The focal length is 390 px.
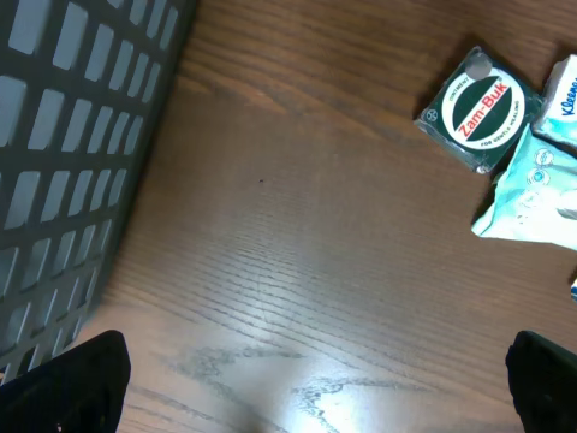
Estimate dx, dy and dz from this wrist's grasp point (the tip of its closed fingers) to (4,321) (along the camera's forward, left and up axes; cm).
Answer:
(9.8, 14.0, -1.6)

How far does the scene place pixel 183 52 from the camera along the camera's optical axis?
0.305 meters

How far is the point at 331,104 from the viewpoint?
0.295 meters

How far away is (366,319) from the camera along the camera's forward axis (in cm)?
30.5

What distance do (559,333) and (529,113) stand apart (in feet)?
0.561

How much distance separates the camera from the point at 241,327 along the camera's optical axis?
12.54 inches

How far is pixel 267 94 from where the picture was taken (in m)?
0.300

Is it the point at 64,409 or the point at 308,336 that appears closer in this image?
the point at 64,409

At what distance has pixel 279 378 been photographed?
318mm

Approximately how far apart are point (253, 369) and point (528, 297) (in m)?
0.225

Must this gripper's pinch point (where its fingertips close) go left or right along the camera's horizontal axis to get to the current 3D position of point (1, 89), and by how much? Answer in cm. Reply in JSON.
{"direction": "left", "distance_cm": 10.5}

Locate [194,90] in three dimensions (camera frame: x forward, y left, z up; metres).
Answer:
(0.307, 0.072, 0.097)

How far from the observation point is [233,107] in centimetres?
30.4

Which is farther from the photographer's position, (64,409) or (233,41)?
(233,41)

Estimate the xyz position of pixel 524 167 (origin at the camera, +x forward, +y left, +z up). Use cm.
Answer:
(25.6, -16.2, 3.3)

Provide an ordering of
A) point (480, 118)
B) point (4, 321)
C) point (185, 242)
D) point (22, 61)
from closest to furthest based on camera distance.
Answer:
point (22, 61) → point (4, 321) → point (480, 118) → point (185, 242)

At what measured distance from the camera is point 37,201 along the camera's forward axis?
0.608ft

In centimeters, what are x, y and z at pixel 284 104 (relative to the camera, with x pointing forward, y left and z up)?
(29.9, 0.3, 8.6)

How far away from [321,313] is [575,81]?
0.243m

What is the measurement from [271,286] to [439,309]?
0.133 m

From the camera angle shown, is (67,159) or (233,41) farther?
(233,41)

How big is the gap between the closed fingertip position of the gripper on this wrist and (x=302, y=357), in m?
0.233

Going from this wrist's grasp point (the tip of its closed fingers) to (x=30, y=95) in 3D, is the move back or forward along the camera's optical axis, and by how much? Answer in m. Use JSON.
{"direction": "forward", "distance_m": 0.061}

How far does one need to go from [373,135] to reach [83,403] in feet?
0.837

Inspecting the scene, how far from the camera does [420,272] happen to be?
0.297 m

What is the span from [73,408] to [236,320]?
0.241 m

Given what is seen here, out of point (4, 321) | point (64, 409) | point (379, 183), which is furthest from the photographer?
point (379, 183)
